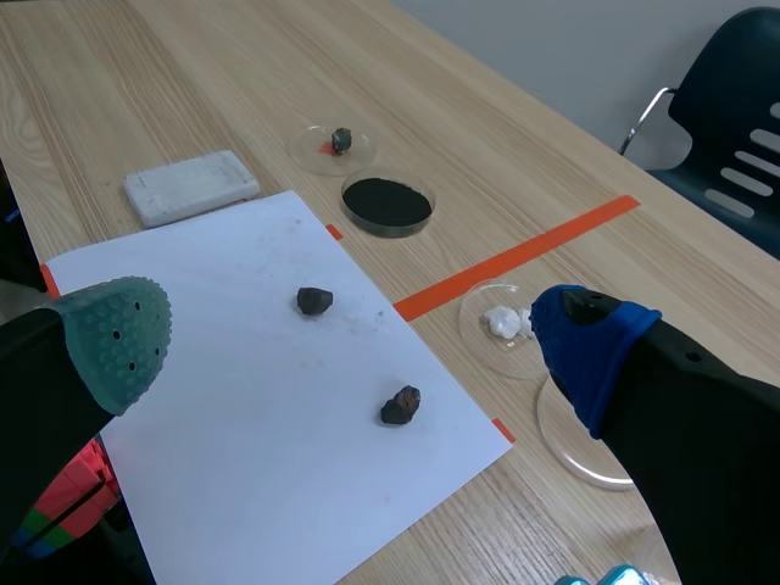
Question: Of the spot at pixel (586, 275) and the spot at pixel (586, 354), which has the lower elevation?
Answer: the spot at pixel (586, 275)

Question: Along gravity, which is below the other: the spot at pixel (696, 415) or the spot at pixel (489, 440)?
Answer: the spot at pixel (489, 440)

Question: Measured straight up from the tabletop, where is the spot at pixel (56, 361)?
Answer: 21.4 centimetres

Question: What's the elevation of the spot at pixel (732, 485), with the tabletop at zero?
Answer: 23.0 centimetres

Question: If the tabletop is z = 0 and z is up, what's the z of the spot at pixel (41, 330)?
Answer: 22.0 centimetres

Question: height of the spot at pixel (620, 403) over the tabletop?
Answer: 21.5 centimetres

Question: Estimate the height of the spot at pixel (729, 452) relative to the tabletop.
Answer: 23.3 centimetres

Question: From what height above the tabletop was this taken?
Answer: 29.2 centimetres

